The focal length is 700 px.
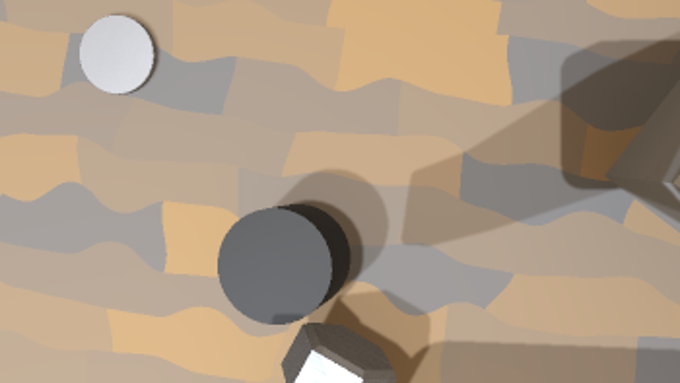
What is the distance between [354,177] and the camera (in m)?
0.20

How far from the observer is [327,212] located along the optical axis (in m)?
0.20

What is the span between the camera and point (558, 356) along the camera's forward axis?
0.599 ft

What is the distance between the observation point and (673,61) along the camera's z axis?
173mm

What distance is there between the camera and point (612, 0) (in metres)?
0.18

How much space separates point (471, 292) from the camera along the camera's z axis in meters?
0.19

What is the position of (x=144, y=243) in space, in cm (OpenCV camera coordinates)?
(-5.5, 1.5, 21.1)

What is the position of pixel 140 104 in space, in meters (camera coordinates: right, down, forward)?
(-0.055, -0.024, 0.210)

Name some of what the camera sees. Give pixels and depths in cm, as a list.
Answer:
- cap (282,263): 18.0 cm
- coin (117,55): 20.9 cm

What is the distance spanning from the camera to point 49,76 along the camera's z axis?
21.6 cm

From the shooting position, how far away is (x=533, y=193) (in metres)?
0.18

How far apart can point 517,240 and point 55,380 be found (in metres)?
0.14
